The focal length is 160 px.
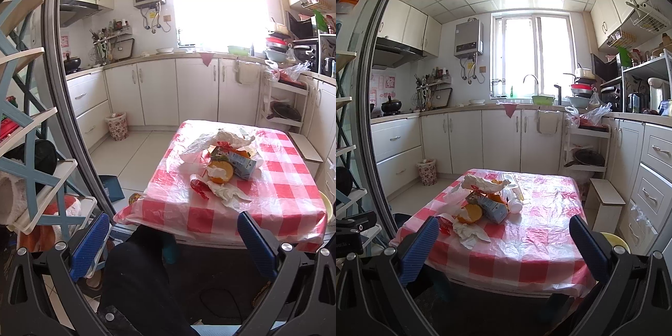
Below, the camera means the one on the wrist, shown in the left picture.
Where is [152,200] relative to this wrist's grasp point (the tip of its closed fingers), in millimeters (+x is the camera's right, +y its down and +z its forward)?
(-39, 39, 231)

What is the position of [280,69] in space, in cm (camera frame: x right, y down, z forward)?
(85.6, -76.0, 81.7)

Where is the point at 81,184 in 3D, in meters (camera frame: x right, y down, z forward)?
(-0.350, 0.065, 0.576)

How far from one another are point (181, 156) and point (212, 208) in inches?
7.42

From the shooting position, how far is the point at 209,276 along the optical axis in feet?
1.79

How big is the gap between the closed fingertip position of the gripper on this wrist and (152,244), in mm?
269

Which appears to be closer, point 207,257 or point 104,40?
point 207,257

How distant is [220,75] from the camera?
111.1 cm

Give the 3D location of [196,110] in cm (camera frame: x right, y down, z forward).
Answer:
(26.3, -52.5, 137.5)

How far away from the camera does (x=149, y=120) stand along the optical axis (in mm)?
1559

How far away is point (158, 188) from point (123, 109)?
1397 mm

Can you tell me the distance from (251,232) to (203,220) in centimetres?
25.5

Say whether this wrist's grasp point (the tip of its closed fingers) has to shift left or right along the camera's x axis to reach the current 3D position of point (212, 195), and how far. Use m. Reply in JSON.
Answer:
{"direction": "right", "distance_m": 0.100}

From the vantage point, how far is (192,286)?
0.52 meters

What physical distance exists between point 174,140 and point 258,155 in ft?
0.99

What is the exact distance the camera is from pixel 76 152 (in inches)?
20.65

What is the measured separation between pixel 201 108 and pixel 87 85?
1.05 metres

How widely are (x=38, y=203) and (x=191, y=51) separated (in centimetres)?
191.3

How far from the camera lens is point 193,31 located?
1.33 m

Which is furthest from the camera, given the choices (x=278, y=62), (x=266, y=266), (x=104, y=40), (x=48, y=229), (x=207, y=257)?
(x=104, y=40)

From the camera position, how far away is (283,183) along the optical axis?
357mm

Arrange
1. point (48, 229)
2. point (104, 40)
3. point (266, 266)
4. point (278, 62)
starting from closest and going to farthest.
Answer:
point (266, 266) < point (48, 229) < point (278, 62) < point (104, 40)

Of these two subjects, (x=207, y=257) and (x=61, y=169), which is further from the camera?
(x=207, y=257)

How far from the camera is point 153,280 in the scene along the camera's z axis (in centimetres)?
24.0

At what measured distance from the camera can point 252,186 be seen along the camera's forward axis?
368 mm

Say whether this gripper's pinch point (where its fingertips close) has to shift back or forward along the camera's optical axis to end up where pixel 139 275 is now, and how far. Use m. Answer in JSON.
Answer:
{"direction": "forward", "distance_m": 0.107}
